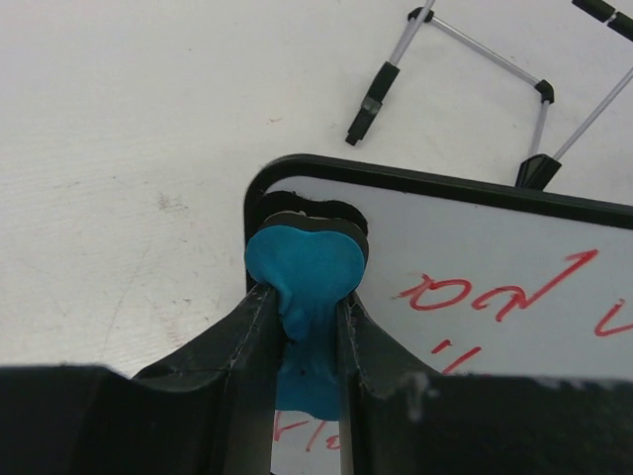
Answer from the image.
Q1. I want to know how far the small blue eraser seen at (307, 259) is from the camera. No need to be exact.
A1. From where the picture was taken, the small blue eraser seen at (307, 259) is about 12 cm away.

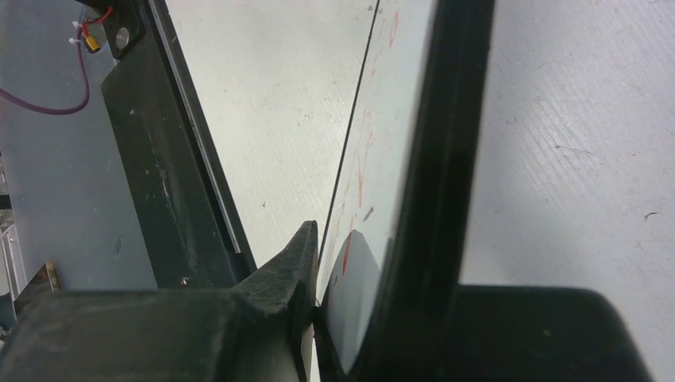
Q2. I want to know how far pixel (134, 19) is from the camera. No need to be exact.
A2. From where the picture was taken, pixel (134, 19) is about 46 cm away.

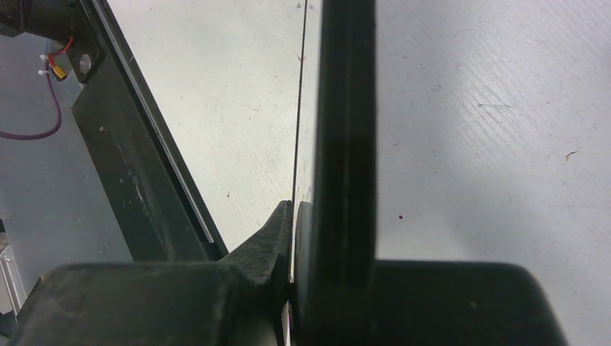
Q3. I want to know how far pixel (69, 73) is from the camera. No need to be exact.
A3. From where the picture was taken, pixel (69, 73) is about 51 cm away.

